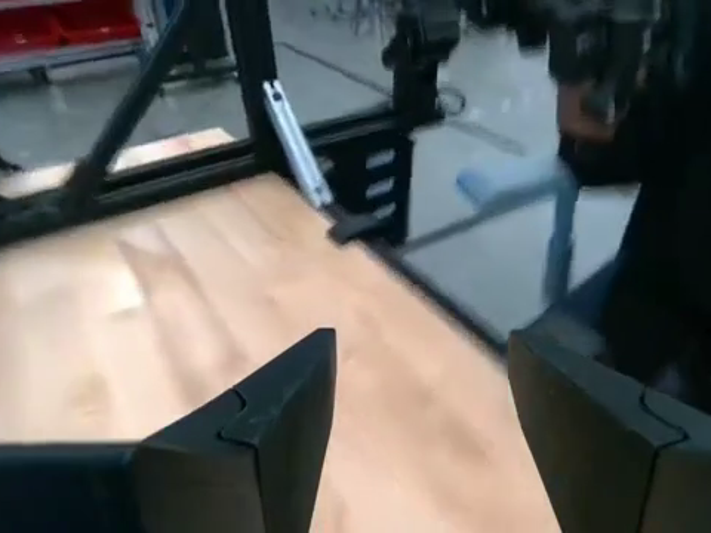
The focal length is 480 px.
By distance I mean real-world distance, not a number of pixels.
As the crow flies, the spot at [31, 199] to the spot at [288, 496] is 0.571 m.
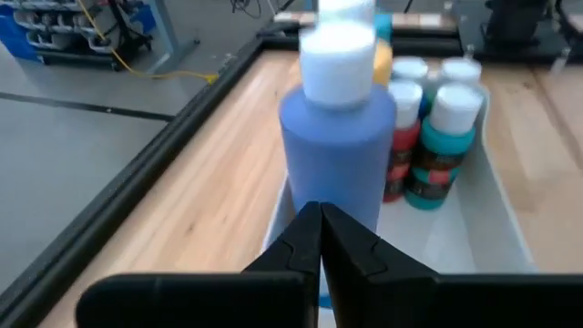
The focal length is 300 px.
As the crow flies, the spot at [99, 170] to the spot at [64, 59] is 1.669 m.
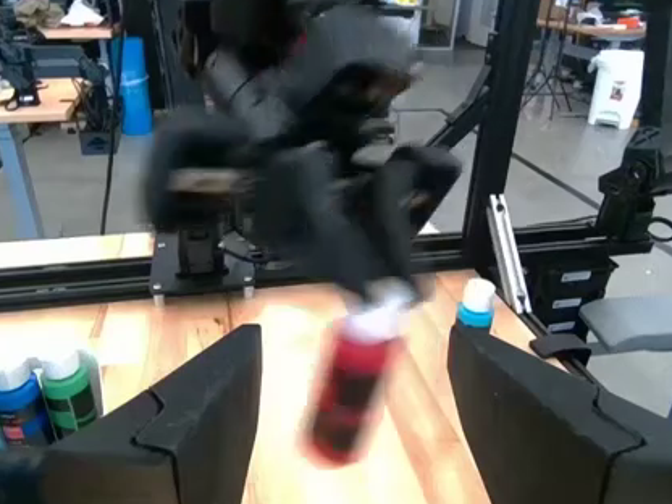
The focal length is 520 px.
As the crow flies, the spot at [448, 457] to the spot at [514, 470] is 0.390 m.
